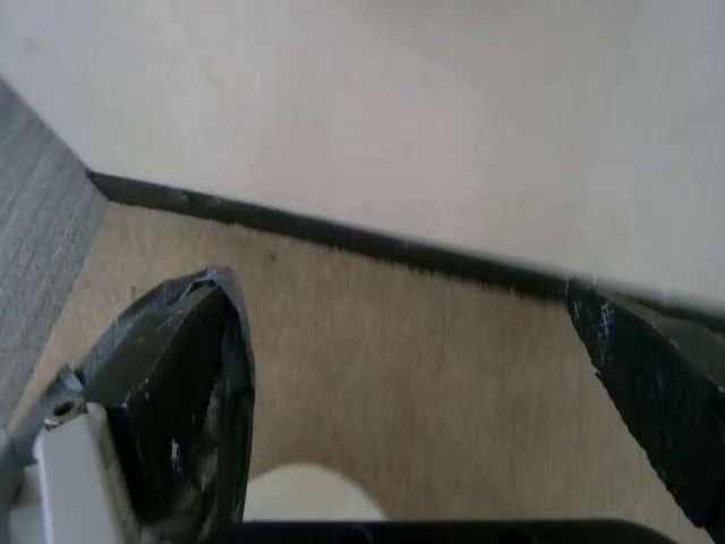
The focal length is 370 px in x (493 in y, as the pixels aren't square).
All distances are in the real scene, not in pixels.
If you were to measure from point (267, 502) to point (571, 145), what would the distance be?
45.4 centimetres

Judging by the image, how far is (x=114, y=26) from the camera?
364 millimetres

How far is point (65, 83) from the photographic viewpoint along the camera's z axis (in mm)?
459

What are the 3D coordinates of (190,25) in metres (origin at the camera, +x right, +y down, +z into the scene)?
(-0.154, -0.172, 0.335)

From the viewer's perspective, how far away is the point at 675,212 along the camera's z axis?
1.050 feet

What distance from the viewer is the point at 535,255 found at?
0.43 m

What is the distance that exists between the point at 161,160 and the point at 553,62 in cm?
50.7

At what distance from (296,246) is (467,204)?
27.9 centimetres

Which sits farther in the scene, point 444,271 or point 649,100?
point 444,271

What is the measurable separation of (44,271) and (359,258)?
21.96 inches

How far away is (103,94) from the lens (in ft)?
1.49

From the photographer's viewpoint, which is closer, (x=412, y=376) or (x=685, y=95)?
(x=685, y=95)

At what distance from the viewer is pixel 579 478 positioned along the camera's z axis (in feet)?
1.39

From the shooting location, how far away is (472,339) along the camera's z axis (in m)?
0.50

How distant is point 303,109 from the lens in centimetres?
37.2

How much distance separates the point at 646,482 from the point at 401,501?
280mm

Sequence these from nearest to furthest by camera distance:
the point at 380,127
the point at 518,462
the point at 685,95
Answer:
the point at 685,95 < the point at 380,127 < the point at 518,462

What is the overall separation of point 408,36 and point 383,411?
13.44 inches

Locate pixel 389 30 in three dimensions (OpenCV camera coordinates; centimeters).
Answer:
(2.4, -14.0, 28.0)

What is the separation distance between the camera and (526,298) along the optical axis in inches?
19.66

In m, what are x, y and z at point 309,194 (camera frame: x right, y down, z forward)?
(-0.064, -0.080, 0.488)

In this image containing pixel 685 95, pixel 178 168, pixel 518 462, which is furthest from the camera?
pixel 178 168
